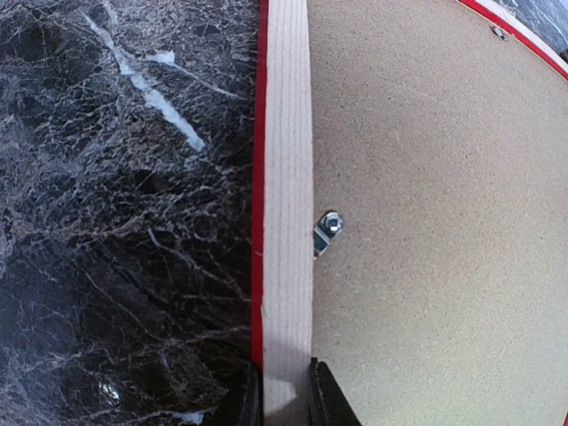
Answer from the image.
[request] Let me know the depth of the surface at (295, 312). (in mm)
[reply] 85
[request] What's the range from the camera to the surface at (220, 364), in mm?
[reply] 100
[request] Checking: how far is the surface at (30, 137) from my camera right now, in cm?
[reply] 8.7
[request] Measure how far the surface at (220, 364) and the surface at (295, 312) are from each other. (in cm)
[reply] 3.9
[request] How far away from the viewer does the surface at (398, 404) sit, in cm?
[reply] 10.6
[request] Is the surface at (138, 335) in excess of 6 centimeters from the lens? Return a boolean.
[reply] True
